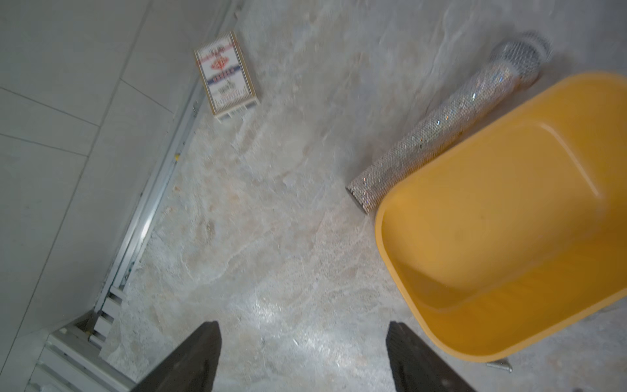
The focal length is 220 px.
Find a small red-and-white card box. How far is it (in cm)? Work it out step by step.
Position in the image: (225, 76)
Edges: (213, 41), (236, 110)
Size in pixels = √((236 − 213)² + (110 − 41)²) = 73 px
Real size ≈ 8.7 cm
Depth = focal length × real size / size in pixels = 220 × 8.7 / 73 = 26.2 cm
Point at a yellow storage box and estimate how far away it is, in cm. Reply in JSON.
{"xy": [502, 210], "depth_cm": 24.2}
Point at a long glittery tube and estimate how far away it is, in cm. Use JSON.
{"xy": [438, 129], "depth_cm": 22.8}
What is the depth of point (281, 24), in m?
0.28
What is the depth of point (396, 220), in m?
0.26
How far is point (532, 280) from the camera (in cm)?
22.6
